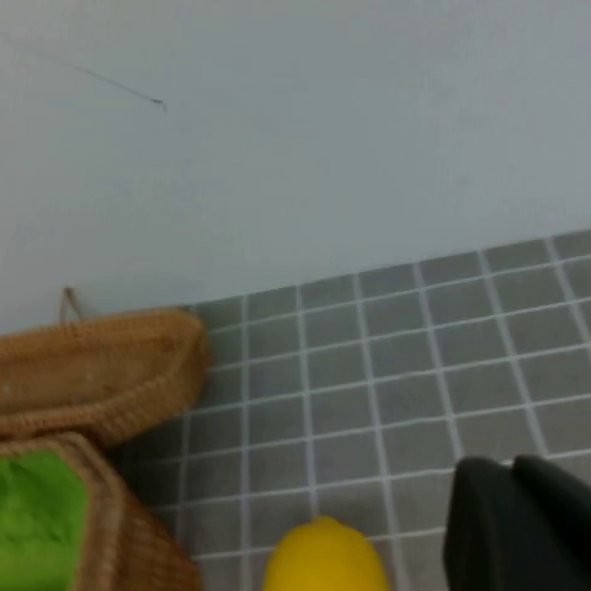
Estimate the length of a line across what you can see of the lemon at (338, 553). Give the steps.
Physical size ~ 6.0 cm
Opposite edges: (272, 553), (378, 553)
Size in the image = 378 - 272 = 106 px
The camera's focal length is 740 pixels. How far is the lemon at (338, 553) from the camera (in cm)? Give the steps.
Depth = focal length * physical size / size in the image = 740 * 6.0 / 106 = 41.9 cm
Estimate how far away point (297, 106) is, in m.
0.53
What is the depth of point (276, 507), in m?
0.52
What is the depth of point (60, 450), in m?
0.45
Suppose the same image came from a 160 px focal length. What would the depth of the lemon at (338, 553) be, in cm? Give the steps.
Depth = focal length * physical size / size in the image = 160 * 6.0 / 106 = 9.1 cm
